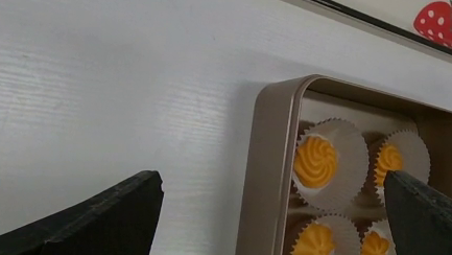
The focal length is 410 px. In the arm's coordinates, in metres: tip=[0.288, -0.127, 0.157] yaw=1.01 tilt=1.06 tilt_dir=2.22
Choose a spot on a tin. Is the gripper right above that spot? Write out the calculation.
Tin: pixel (255, 223)
Going straight down, the gripper lands at: (164, 170)
Gap right in the picture ~ 0.058 m
Gap up in the picture ~ -0.037 m
Picture right, in the arm's axes = (cos(yaw), sin(yaw)) = (cos(1.01), sin(1.01)) = (0.532, 0.847)
Picture up, in the arm's axes = (-sin(yaw), cos(yaw)) = (-0.847, 0.532)
Move = gap right * picture right + gap up * picture up = 0.058 * (0.532, 0.847) + (-0.037) * (-0.847, 0.532) = (0.062, 0.029) m
New position = tip + move = (0.288, -0.127) + (0.062, 0.029) = (0.350, -0.098) m
Length of the move = sqrt(0.062**2 + 0.029**2) = 0.068 m
Lined up (within 0.02 m)? 0.068 >= 0.02, so no
